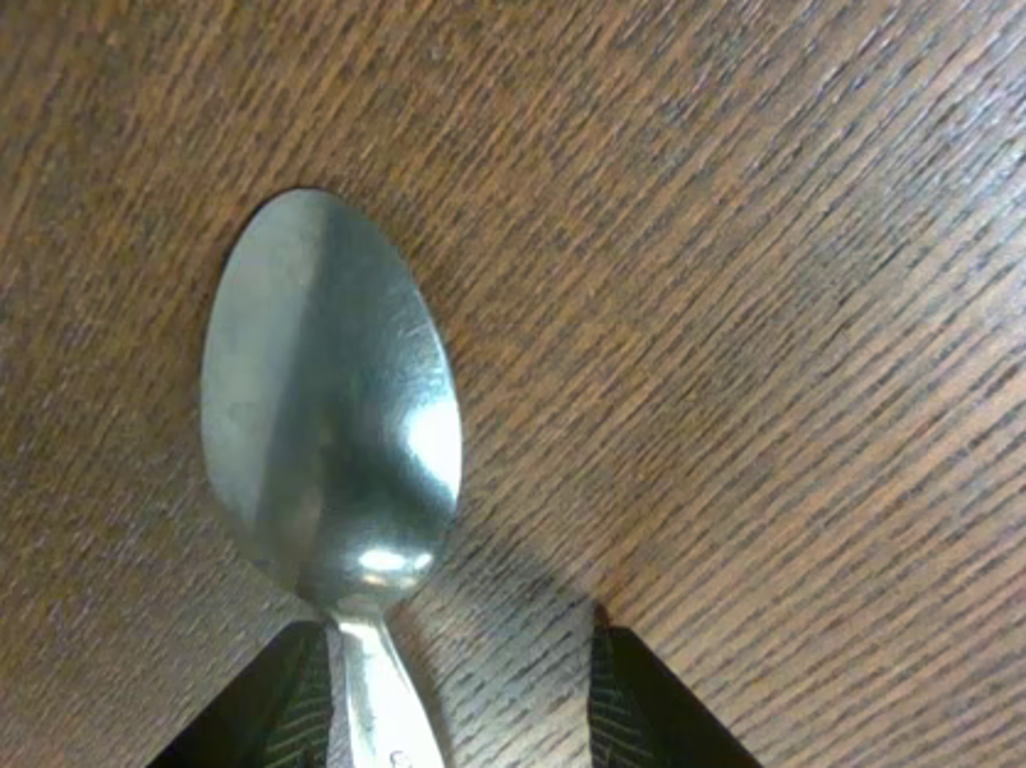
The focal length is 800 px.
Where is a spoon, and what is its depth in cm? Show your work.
Position in the image: (327, 393)
Edge pixels: (222, 501), (455, 501)
Span in pixels = 455 − 222 = 233 px
True span ≈ 2.7 cm
Depth = focal length × true span ÷ span in pixels = 800 × 2.7 ÷ 233 = 9.3 cm
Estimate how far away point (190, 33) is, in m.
0.074
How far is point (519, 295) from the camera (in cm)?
8.1
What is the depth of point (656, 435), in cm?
8.5
